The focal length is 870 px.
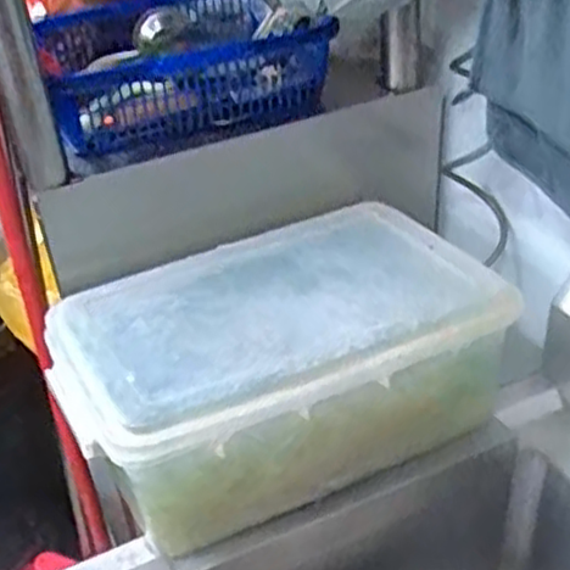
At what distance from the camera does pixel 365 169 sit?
1.13 metres

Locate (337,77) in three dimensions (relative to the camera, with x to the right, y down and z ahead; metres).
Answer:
(0.065, -0.257, 1.090)

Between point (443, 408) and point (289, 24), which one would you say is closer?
point (443, 408)

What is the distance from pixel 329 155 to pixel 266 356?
37.8 centimetres

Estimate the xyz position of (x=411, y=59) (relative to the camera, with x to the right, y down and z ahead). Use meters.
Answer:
(0.152, -0.272, 1.063)

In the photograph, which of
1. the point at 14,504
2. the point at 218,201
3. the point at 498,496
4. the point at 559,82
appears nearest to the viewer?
the point at 559,82

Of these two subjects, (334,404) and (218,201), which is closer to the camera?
(334,404)

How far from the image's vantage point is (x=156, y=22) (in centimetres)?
113.9

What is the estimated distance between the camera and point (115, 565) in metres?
0.82

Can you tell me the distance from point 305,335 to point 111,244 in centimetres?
31.3

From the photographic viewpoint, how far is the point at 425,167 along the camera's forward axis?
1.15 metres

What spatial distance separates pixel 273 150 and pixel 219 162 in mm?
69

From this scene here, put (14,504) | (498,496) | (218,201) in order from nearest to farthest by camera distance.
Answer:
(498,496), (218,201), (14,504)

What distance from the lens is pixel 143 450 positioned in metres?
0.73

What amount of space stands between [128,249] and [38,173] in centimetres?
14.3

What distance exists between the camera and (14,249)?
3.280 ft

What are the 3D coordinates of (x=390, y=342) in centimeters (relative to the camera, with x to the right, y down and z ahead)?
(9.7, 5.4, 80.2)

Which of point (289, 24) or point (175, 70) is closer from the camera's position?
point (175, 70)

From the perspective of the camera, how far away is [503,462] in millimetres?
933

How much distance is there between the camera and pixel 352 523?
0.86 m

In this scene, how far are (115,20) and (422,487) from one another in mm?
718

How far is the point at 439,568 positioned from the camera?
0.94 metres

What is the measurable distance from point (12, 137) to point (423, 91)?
0.50m
